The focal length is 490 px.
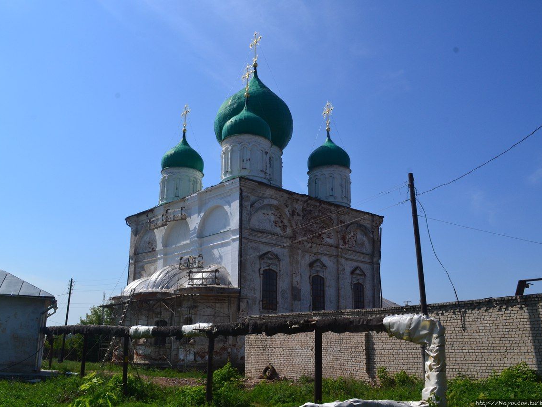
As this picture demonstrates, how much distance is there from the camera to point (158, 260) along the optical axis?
25320 mm

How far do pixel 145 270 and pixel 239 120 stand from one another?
9.64 m

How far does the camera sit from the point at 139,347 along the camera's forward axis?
68.8ft

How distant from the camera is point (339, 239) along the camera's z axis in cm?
2508

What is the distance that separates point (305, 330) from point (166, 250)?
56.4 ft

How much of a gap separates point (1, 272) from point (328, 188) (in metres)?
16.9

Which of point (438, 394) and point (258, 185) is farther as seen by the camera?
point (258, 185)

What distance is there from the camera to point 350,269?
25311 millimetres

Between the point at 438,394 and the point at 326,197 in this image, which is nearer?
the point at 438,394

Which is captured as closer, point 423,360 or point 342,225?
point 423,360

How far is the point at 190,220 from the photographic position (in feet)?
78.3

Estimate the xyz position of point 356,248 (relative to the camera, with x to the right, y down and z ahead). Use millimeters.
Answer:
(4520, 2376, 26008)

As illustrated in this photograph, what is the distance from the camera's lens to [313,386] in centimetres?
1267

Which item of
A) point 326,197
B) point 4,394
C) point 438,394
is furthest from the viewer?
point 326,197

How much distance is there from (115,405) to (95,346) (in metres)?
18.5

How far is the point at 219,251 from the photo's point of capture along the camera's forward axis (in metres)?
21.9

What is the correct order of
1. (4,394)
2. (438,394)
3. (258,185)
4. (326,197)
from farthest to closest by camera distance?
(326,197), (258,185), (4,394), (438,394)

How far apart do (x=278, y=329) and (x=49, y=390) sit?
590cm

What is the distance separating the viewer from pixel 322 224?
24.6 metres

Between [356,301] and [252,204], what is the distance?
7.92 m

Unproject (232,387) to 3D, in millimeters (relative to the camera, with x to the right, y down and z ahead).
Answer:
(-861, 4135, 10992)

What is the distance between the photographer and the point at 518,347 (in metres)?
10.8

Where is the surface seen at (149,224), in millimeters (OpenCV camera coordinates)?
(-6353, 1125, 25497)
